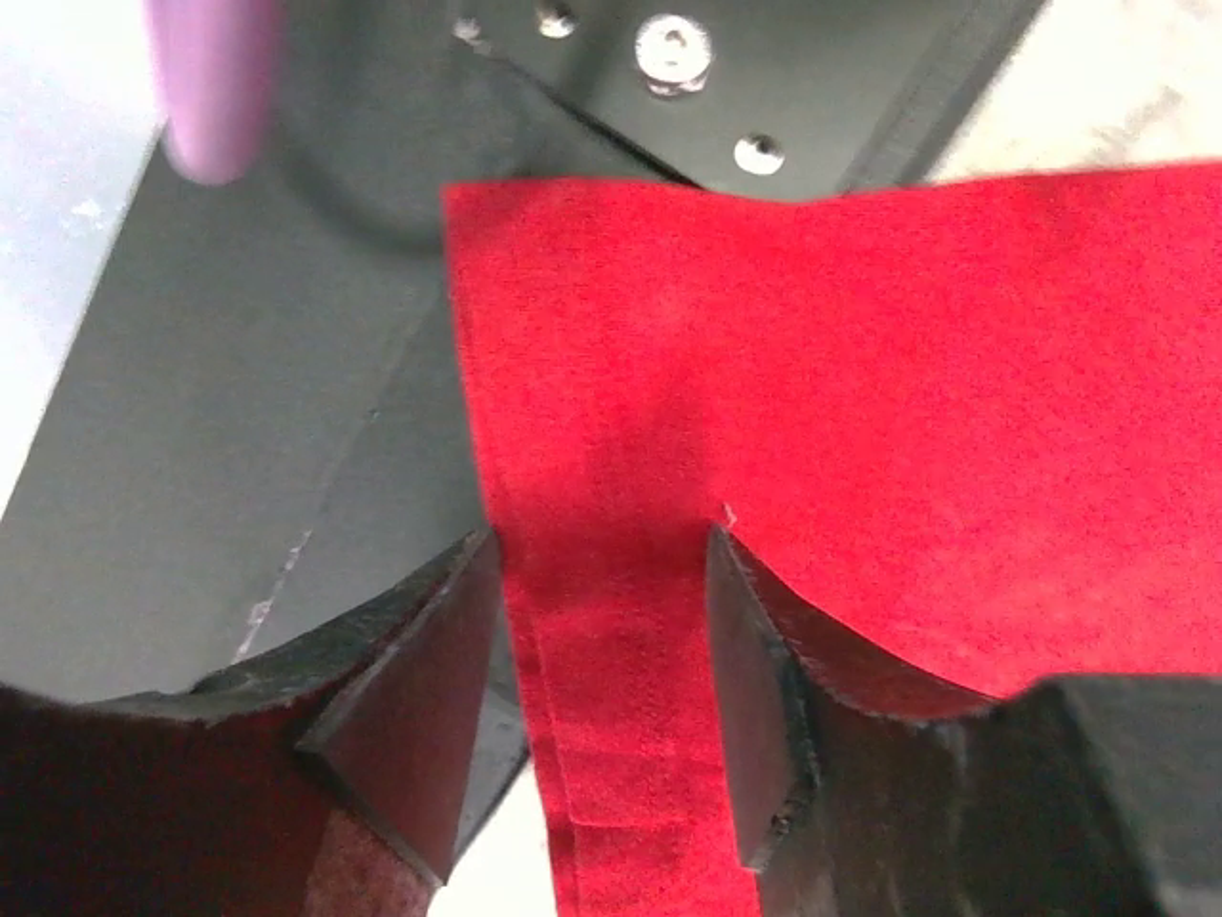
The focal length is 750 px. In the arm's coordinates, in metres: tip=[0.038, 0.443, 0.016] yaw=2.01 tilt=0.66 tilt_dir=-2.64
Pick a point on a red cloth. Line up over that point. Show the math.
Red cloth: at (944, 396)
Spot straight below the gripper: (599, 547)
Error right in the picture ≈ 0.065 m
Error up in the picture ≈ 0.030 m
Picture right, in the arm's axes = (cos(yaw), sin(yaw)) = (cos(2.01), sin(2.01)) = (-0.425, 0.905)
Picture up, in the arm's axes = (-sin(yaw), cos(yaw)) = (-0.905, -0.425)
Move = error right * picture right + error up * picture up = 0.065 * (-0.425, 0.905) + 0.030 * (-0.905, -0.425) = (-0.055, 0.046) m
Goal = tip + move = (0.038, 0.443) + (-0.055, 0.046) = (-0.017, 0.489) m
Length of the move = sqrt((-0.055)^2 + 0.046^2) = 0.072 m
Lined up to begin with (within 0.02 m)? 0.072 >= 0.02, so no
